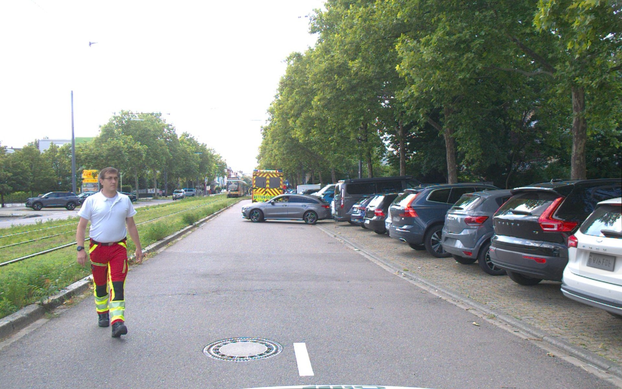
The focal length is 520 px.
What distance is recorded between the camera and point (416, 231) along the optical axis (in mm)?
12260

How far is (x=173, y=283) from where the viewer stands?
8806 millimetres

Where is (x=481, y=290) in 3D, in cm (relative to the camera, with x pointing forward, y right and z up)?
(833, 263, -150)

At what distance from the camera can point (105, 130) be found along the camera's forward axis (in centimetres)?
6366

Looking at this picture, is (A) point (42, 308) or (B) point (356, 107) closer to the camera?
(A) point (42, 308)

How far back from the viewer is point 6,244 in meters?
14.8

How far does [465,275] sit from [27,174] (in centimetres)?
6053

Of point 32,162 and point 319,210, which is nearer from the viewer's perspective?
point 319,210

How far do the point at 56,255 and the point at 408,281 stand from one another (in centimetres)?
841

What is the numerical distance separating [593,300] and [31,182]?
63703mm

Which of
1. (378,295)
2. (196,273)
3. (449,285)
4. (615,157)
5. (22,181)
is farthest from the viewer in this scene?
(22,181)

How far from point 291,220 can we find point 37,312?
74.9 feet

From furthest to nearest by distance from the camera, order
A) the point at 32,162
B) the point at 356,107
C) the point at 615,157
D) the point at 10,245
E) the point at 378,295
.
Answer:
the point at 32,162 > the point at 615,157 > the point at 356,107 > the point at 10,245 > the point at 378,295

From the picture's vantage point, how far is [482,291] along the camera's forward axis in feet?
26.9

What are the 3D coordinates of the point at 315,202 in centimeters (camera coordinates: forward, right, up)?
(2612, -3, -55)

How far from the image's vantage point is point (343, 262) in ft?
38.8

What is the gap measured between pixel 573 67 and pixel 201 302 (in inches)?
418

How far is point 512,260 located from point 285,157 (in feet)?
199

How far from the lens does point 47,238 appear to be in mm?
17382

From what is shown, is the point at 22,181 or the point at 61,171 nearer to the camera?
the point at 22,181

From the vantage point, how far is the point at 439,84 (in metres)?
14.0

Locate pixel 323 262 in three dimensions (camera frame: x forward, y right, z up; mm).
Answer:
(11762, 161, -1527)

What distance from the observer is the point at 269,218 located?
26.2 meters
